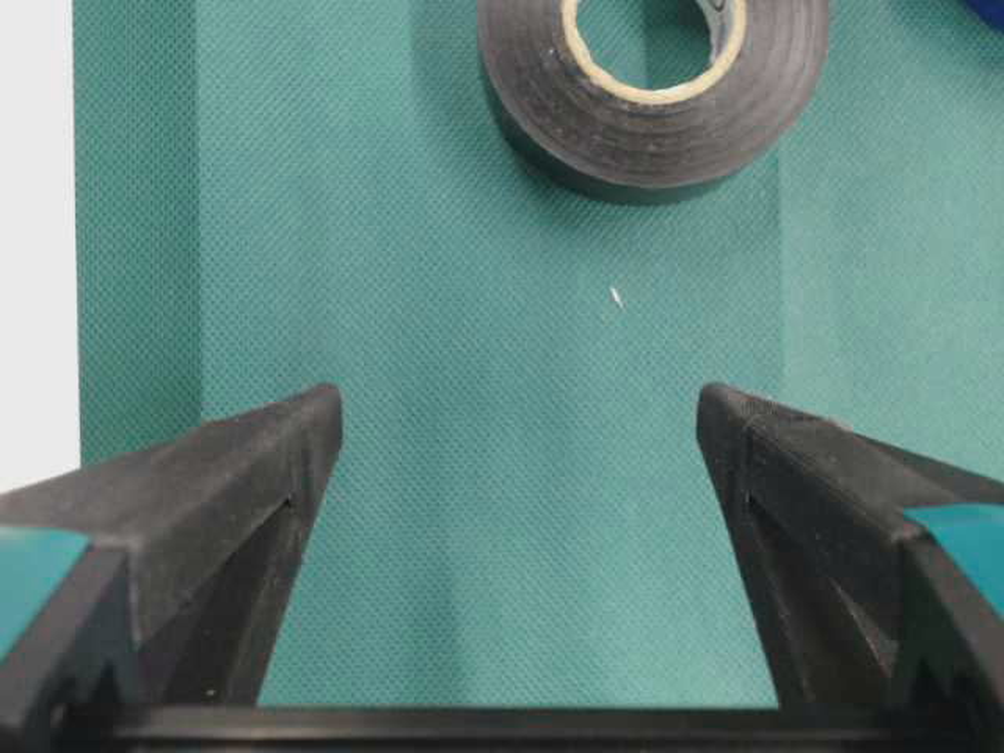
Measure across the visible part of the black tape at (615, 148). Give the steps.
Physical span ~ 6.3 cm
Opposite edges: (491, 101), (807, 101)
Apparent span = 807 - 491 = 316 px
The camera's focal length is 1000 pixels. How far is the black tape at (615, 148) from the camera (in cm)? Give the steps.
Depth = focal length * physical span / apparent span = 1000 * 6.3 / 316 = 19.9 cm
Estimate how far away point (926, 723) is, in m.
0.09
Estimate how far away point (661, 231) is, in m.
0.21
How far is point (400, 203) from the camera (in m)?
0.21
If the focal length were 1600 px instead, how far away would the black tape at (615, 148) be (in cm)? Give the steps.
Depth = focal length * physical span / apparent span = 1600 * 6.3 / 316 = 31.9 cm
